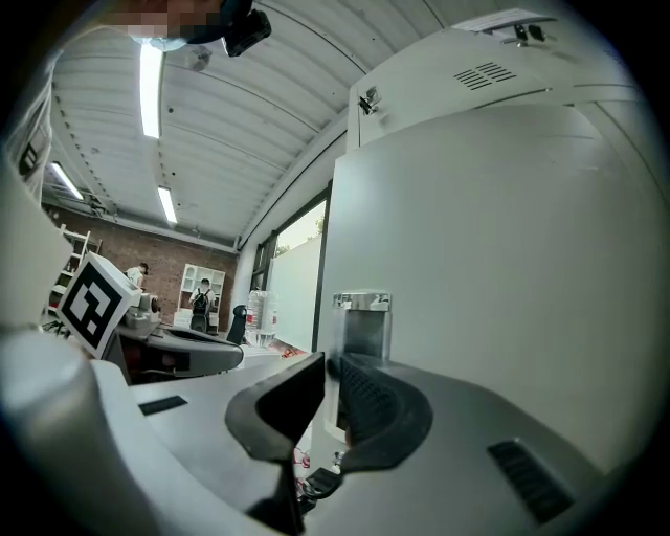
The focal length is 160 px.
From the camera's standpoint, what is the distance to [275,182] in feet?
6.495

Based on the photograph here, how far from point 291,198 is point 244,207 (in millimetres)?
1176

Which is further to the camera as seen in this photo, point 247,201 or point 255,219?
point 255,219

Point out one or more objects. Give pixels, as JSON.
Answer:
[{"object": "small recessed chrome handle", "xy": [361, 314]}]

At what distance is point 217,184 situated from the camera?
1.872 metres

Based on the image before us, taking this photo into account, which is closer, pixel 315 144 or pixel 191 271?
pixel 315 144

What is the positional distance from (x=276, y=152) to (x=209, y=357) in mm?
2100

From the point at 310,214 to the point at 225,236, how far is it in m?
2.906

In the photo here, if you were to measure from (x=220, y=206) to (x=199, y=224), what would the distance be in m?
1.115

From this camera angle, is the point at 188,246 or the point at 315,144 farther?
the point at 188,246

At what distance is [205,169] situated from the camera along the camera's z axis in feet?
5.104

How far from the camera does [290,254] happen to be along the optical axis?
215.3cm

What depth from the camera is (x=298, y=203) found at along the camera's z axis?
6.764 ft

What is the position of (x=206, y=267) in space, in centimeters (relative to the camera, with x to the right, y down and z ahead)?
(-312.1, -13.1, 323.5)

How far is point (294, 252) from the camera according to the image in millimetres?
2068

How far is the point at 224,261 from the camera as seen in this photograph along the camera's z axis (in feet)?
11.582

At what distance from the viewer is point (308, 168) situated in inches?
60.59

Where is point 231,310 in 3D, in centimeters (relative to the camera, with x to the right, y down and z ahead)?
(-249.4, 91.1, 338.4)
